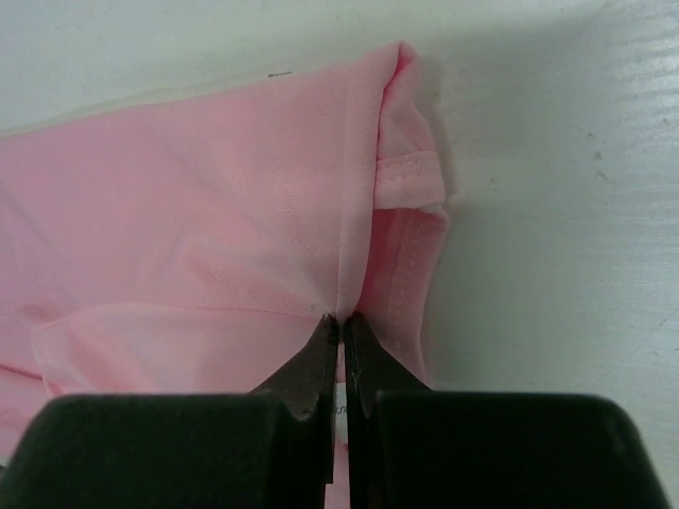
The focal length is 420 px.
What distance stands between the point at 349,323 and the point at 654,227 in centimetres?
8.6

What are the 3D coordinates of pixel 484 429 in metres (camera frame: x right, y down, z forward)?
(0.011, 0.013, 0.032)

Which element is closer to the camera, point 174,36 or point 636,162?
point 636,162

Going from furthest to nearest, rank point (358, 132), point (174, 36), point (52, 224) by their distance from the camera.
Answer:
point (52, 224) → point (174, 36) → point (358, 132)

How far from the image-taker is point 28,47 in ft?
0.587

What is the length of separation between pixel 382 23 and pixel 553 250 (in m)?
0.079

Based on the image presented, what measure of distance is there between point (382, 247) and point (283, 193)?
38mm

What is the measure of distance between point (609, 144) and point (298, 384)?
9.3cm

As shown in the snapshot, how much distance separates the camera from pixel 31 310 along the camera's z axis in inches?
9.28

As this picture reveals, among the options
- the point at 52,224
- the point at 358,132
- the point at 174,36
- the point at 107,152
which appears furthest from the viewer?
the point at 52,224

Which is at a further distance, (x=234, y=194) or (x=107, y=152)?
(x=107, y=152)

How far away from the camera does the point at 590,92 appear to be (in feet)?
0.328

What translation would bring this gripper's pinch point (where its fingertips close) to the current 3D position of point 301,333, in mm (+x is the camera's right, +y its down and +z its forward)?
(-14, 5, 6)

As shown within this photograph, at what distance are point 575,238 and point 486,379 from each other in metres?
0.054

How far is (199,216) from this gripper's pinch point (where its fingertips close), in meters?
0.067

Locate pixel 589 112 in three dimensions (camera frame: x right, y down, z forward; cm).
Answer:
(6.0, -3.5, 10.1)

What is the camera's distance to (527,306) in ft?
0.403

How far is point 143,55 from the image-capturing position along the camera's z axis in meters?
0.154

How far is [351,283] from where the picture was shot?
0.448 feet

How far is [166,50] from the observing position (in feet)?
0.489

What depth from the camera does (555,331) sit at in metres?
0.121

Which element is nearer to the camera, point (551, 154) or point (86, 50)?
point (551, 154)

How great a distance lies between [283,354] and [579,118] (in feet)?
0.403

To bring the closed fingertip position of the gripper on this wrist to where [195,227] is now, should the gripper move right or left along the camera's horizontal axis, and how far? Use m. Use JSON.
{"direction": "left", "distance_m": 0.056}

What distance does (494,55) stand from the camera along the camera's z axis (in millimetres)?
106

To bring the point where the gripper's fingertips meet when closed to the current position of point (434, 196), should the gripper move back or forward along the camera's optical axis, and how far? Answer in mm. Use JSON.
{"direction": "back", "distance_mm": 26}

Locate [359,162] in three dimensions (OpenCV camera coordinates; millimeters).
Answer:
(4, -28, 126)
